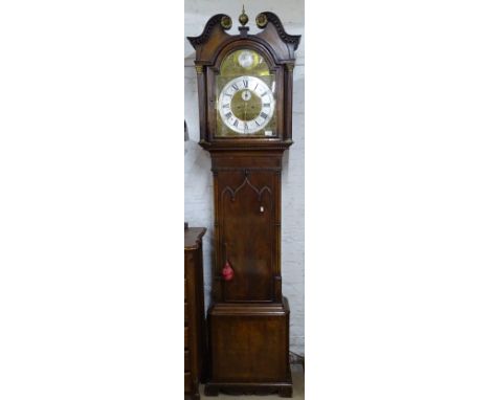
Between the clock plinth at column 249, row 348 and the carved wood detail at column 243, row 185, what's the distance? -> Approx. 0.93 metres
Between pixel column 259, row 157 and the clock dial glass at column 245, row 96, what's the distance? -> Approx. 0.34 metres
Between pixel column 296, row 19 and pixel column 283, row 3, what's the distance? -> Approx. 0.13 metres
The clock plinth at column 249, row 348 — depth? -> Approx. 2.90 metres
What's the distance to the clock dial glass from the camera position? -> Approx. 2.80 metres
